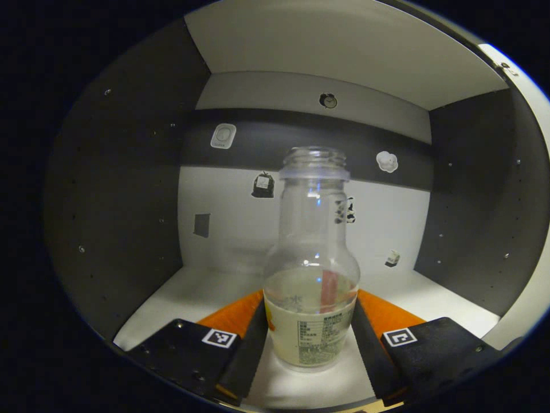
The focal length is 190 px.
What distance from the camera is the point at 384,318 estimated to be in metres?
0.08

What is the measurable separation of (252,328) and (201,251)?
237mm

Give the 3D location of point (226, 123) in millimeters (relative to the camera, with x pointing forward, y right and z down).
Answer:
(267, -86, -154)

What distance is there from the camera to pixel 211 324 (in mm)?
86

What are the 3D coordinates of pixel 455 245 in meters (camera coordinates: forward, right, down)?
(0.195, 0.308, 0.079)

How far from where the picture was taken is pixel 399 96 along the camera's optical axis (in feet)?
0.82

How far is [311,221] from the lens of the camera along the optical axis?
98 millimetres

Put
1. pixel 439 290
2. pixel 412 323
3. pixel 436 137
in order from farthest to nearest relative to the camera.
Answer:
1. pixel 436 137
2. pixel 439 290
3. pixel 412 323

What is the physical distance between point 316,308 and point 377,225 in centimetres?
25.6

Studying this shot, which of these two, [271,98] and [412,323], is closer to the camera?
[412,323]

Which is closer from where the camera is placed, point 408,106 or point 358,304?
point 358,304

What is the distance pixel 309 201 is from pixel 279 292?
0.06 meters

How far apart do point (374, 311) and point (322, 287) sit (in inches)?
1.87

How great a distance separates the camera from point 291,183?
0.334 feet

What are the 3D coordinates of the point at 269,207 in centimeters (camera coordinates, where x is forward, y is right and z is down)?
(28.4, -0.9, 0.3)

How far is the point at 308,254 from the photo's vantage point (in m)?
0.10

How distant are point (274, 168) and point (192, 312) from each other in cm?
25.9

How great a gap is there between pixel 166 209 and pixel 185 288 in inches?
5.36

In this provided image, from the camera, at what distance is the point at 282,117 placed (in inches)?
10.51

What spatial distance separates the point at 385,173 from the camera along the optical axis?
10.81 inches

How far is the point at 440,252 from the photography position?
0.750 ft

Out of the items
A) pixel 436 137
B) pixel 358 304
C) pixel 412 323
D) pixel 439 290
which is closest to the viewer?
pixel 412 323
